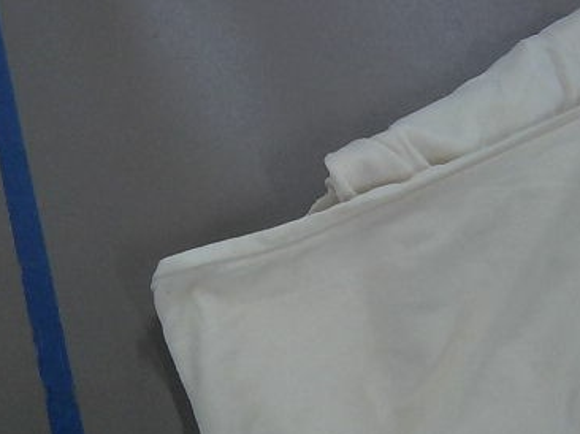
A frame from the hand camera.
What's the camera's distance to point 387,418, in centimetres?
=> approx. 24.6 cm
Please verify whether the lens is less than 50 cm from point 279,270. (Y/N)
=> Y
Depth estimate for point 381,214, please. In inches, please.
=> approx. 10.3 in
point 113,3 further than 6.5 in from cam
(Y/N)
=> Y
